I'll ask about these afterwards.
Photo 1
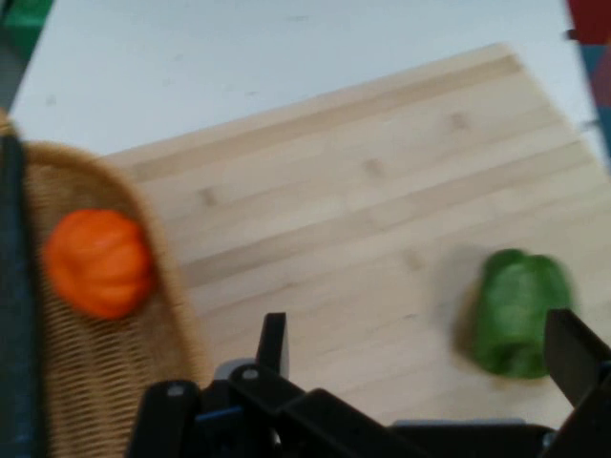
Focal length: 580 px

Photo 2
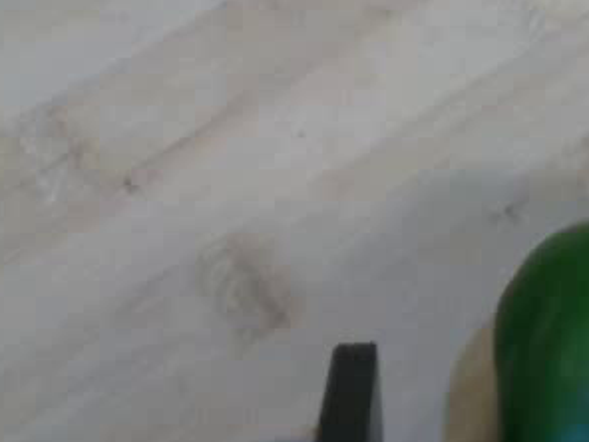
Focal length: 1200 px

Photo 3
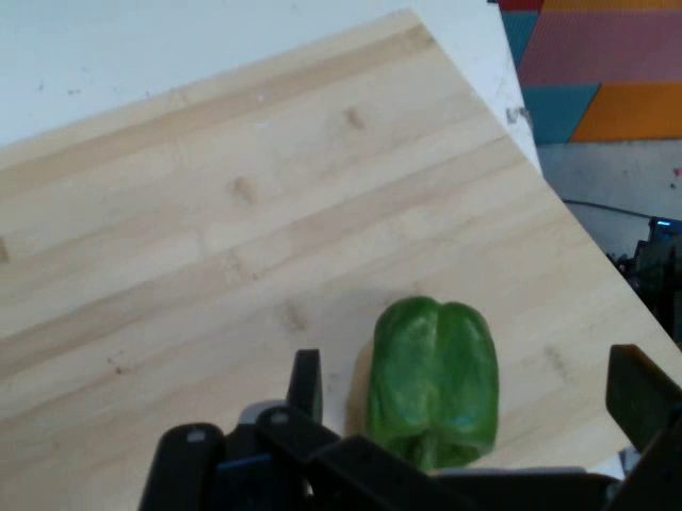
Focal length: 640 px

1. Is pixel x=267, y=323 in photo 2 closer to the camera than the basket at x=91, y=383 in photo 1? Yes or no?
Yes
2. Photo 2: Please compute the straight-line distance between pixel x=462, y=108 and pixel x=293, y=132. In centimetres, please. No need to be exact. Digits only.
4
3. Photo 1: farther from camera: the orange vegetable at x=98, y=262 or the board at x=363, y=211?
board
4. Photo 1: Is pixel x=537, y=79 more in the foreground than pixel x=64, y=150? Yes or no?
No
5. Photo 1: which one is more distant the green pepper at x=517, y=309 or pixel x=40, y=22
pixel x=40, y=22
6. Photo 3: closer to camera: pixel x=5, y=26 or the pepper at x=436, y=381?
pepper at x=436, y=381
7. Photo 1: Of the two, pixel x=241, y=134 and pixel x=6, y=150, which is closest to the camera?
pixel x=6, y=150
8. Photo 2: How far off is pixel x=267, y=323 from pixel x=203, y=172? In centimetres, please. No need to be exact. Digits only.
4
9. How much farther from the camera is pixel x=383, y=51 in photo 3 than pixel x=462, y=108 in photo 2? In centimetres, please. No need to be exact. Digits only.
23
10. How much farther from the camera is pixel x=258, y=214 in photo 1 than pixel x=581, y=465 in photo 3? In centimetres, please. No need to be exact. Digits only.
16
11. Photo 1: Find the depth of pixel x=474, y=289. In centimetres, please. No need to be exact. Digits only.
46
